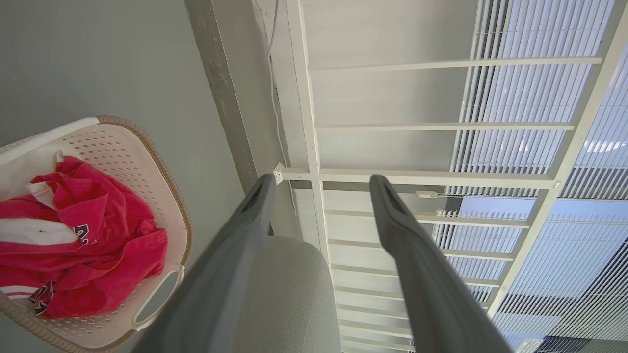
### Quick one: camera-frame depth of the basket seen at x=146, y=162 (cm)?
36.6 centimeters

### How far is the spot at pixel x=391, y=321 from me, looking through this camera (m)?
1.453 meters

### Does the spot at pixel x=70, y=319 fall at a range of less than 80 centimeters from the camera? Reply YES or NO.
YES

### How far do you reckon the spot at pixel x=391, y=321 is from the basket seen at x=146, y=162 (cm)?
162.3 centimeters

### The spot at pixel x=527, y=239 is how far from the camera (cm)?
88.5 centimeters

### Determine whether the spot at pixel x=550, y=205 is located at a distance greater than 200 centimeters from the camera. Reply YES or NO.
NO

